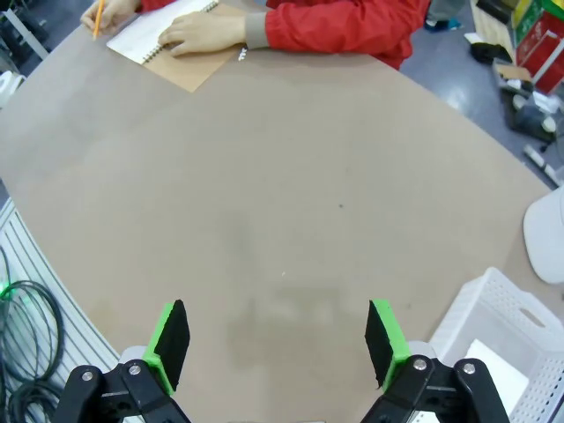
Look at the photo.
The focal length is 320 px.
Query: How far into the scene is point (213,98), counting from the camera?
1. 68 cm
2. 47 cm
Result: 2
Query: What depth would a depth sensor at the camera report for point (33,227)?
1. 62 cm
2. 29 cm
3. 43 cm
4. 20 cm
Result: 3
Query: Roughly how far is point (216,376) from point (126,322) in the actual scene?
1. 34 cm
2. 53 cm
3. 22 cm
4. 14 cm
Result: 4
